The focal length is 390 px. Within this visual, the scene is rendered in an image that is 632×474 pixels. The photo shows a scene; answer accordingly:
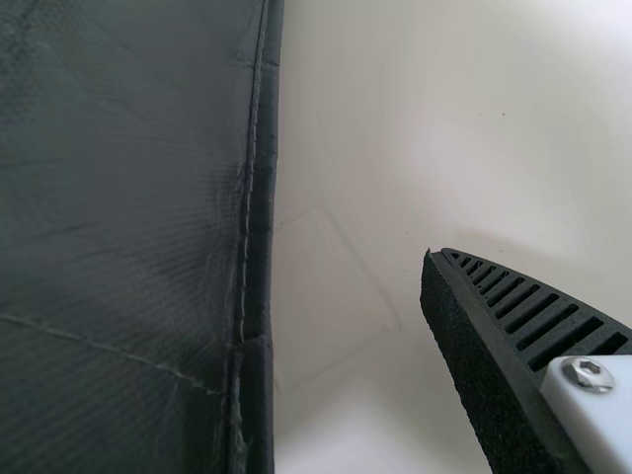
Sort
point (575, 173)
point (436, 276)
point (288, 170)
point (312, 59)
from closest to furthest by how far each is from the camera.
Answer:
point (436, 276) < point (575, 173) < point (288, 170) < point (312, 59)

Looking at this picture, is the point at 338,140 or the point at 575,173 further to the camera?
the point at 338,140

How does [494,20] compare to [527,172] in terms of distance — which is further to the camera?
[494,20]

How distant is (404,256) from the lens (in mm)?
152

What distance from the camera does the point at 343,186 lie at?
17.0 cm

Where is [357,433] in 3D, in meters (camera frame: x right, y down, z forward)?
(0.014, 0.067, 0.132)

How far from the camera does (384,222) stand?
159 millimetres

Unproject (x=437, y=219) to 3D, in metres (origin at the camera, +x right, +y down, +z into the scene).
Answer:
(0.048, -0.007, 0.154)

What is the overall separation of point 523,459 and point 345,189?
0.408ft

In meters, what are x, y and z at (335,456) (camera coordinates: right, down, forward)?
(0.006, 0.075, 0.131)

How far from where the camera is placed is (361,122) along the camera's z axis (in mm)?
181

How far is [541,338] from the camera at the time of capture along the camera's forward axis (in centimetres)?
7.4

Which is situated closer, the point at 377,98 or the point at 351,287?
the point at 351,287

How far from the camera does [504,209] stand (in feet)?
0.488

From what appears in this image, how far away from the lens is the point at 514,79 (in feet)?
0.555

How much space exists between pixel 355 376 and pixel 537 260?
0.078m

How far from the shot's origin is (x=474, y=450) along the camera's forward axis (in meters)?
0.122

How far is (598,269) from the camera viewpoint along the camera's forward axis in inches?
5.22

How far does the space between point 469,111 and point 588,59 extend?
0.053m

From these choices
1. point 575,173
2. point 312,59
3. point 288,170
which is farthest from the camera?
point 312,59

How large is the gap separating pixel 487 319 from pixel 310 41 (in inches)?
7.17

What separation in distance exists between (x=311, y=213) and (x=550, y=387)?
0.120 m

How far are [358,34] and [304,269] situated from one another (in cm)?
13.0
